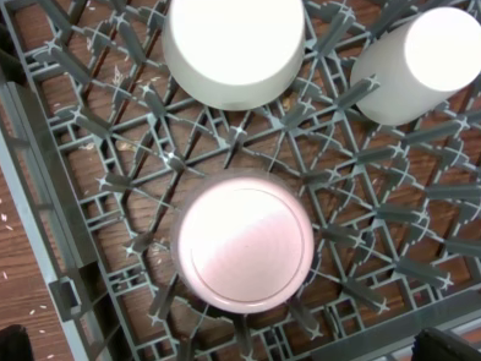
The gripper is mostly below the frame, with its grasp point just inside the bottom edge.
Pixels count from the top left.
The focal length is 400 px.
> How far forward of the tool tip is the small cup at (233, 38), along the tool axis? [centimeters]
23.2 cm
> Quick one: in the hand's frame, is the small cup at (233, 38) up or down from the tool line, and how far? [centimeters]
up 6.0 cm
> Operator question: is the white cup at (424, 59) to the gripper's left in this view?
no
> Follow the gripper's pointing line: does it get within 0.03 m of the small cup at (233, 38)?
no
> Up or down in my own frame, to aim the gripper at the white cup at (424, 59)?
up
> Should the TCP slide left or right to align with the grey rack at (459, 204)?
right
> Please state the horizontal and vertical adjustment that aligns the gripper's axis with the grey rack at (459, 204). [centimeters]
right 22.3 cm and down 8.5 cm
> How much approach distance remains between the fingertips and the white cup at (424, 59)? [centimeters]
20.6 cm
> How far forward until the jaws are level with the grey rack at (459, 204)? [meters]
0.267 m
